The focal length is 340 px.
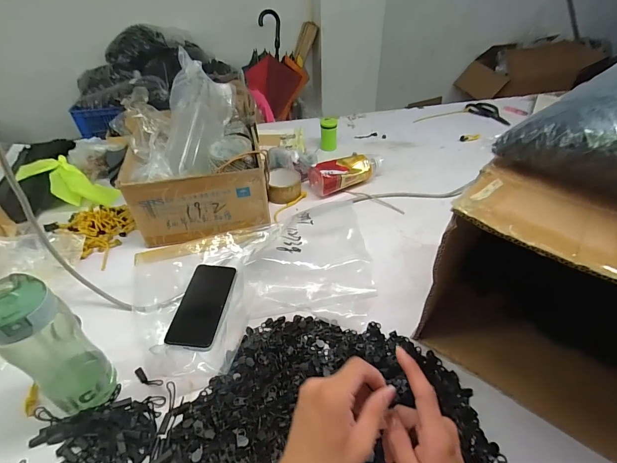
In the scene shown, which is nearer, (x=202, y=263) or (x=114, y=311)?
(x=114, y=311)

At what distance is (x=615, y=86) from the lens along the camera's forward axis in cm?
36.5

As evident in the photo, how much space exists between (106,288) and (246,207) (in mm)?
284

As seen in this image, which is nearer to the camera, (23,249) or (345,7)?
(23,249)

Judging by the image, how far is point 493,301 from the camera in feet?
1.815

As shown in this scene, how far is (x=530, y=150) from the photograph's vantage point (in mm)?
387

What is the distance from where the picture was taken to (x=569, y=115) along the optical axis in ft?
1.178

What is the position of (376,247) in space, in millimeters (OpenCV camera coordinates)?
(134, 32, 661)

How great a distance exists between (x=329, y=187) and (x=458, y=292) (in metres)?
0.348

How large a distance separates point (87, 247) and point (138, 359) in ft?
1.012

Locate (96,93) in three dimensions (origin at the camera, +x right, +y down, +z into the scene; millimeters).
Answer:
(-1189, -775, 1874)

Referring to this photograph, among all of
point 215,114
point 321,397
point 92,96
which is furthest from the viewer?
point 92,96

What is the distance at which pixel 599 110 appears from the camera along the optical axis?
34.3 cm

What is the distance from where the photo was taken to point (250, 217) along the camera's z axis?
0.681 metres

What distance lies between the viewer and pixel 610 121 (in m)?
0.330

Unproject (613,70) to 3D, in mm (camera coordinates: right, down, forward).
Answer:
(356, -188, 392)

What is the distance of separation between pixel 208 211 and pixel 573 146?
1.843ft

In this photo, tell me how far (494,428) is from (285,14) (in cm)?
239.1

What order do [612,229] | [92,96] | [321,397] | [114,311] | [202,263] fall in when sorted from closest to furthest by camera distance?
[321,397] → [612,229] → [114,311] → [202,263] → [92,96]

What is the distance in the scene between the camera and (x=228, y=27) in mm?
2468

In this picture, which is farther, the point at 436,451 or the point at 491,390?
the point at 491,390

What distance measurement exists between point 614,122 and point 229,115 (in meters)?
0.671

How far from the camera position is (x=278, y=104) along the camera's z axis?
2.054 metres
